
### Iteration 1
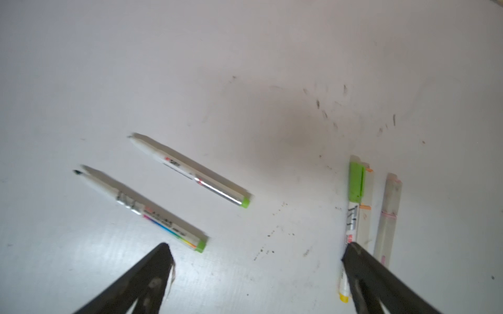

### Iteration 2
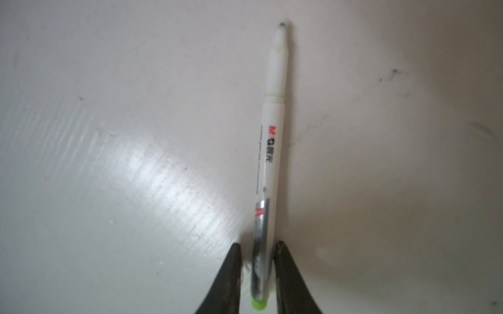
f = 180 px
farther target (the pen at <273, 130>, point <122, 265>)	point <122, 265>
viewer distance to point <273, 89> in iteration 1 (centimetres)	19.4
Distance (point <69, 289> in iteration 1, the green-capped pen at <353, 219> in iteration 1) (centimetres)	28.6
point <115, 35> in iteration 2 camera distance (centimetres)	8.4
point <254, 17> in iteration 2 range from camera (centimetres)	7.9
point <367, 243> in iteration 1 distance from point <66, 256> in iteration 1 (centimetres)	30.3
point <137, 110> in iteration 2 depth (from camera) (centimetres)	8.9
